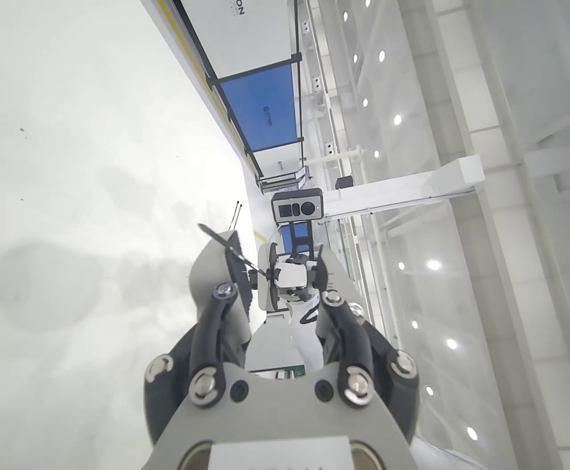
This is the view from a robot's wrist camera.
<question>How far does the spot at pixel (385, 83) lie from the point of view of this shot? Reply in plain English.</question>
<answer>4.328 m or so.</answer>
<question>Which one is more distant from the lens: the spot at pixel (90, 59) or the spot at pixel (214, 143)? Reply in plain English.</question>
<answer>It's the spot at pixel (214, 143).</answer>
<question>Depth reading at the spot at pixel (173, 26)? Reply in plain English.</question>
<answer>Close to 1.531 m.</answer>
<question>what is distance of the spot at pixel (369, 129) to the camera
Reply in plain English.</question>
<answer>It's about 4.959 m away.</answer>
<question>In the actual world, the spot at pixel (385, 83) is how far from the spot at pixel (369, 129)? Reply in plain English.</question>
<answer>approx 0.911 m</answer>
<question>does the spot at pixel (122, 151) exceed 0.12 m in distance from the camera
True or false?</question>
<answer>true</answer>
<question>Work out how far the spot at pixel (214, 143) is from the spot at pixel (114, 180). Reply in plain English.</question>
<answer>roughly 0.350 m</answer>
